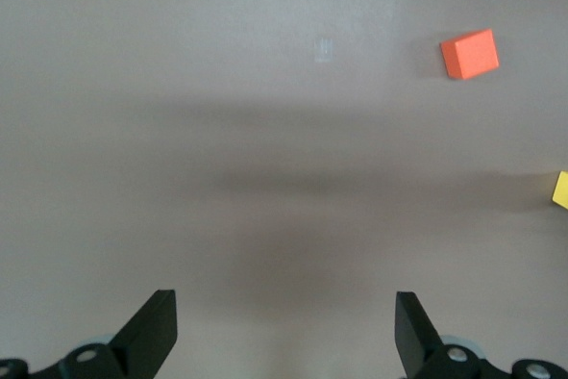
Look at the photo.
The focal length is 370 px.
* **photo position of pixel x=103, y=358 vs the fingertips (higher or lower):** Lower
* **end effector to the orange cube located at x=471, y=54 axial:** 321 millimeters
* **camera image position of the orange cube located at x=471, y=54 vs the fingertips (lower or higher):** Higher
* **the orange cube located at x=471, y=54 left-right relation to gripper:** Right
